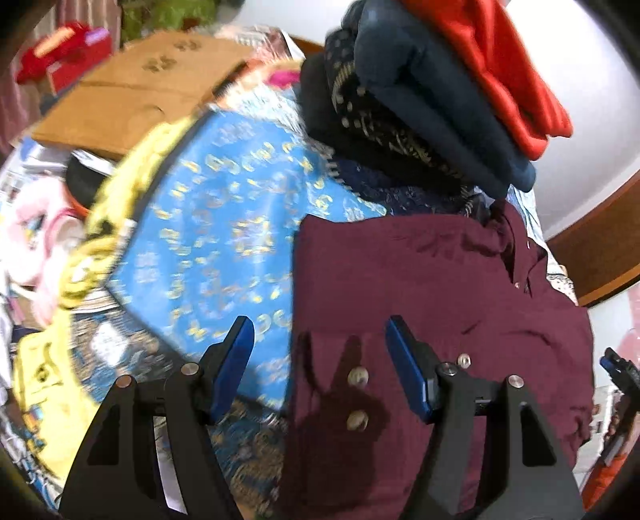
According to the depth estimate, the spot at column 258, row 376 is 15 cm from the camera.
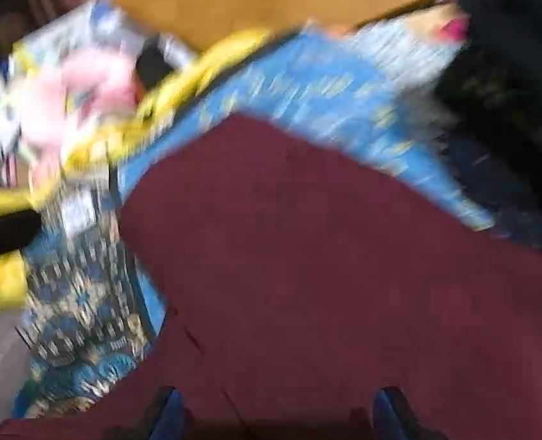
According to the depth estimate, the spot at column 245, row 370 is 14 cm from the camera.
